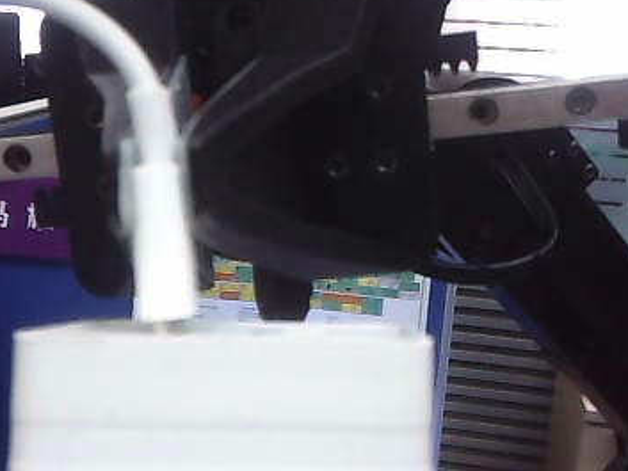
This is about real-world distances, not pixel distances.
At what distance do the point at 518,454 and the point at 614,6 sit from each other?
1.06m

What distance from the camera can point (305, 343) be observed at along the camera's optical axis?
0.285 ft

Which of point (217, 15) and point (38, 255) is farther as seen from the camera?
point (38, 255)

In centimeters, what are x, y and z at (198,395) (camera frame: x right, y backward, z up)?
(-1.2, -8.6, -1.7)

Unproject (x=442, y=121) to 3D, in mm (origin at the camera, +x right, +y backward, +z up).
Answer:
(31, -191, 27)

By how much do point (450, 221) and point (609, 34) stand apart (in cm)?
129.8

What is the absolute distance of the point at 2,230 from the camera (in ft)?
2.71

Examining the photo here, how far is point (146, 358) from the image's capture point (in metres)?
0.09

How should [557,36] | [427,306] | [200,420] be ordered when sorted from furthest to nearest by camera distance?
[557,36]
[427,306]
[200,420]

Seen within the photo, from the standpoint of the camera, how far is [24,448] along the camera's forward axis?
0.08m

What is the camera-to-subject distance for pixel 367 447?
3.38 inches

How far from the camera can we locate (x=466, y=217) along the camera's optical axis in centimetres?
28.9

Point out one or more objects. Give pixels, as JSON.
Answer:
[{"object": "Type-C charging cable", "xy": [157, 203]}]

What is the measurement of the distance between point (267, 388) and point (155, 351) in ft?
0.04

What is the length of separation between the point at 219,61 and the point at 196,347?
0.12 metres

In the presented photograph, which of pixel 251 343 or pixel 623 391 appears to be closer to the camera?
pixel 251 343

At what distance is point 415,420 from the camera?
8.7 centimetres

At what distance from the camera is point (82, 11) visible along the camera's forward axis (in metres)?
0.11
